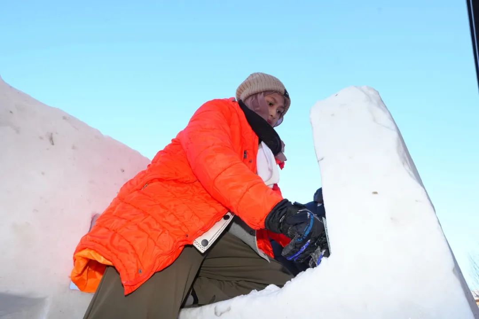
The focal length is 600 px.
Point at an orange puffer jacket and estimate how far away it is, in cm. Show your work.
Pixel: (178, 199)
Edge pixels: (76, 285), (256, 136)
Size in pixels = sqrt((256 - 76)^2 + (285 - 136)^2) = 234 px
Physical size ≈ 85.6 cm
Depth = focal length * physical size / size in pixels = 600 * 85.6 / 234 = 219.5 cm
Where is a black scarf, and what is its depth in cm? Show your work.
Pixel: (262, 129)
Edge pixels: (238, 101), (280, 151)
Size in pixels = sqrt((280 - 238)^2 + (151 - 101)^2) = 65 px
Physical size ≈ 28.6 cm
Depth = focal length * physical size / size in pixels = 600 * 28.6 / 65 = 264.0 cm
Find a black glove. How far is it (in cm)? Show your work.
Pixel: (299, 232)
Edge pixels: (276, 204), (320, 259)
Size in pixels = sqrt((320 - 276)^2 + (259 - 204)^2) = 70 px
Physical size ≈ 23.4 cm
Depth = focal length * physical size / size in pixels = 600 * 23.4 / 70 = 200.6 cm
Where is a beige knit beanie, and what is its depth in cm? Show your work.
Pixel: (262, 86)
Edge pixels: (240, 84), (287, 91)
Size in pixels = sqrt((287 - 240)^2 + (91 - 84)^2) = 48 px
Physical size ≈ 23.1 cm
Depth = focal length * physical size / size in pixels = 600 * 23.1 / 48 = 288.8 cm
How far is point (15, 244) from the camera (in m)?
2.436
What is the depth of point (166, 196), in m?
2.249
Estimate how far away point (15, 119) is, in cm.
264.7
